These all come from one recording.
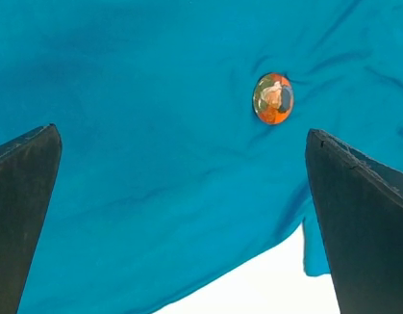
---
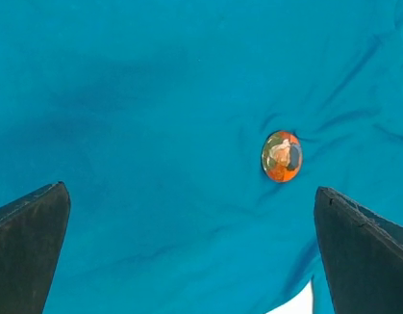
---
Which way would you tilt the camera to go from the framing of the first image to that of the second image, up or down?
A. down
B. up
B.
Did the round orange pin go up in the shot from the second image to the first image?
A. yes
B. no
A.
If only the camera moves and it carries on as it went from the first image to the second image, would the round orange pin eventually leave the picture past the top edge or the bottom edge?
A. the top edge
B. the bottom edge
B.
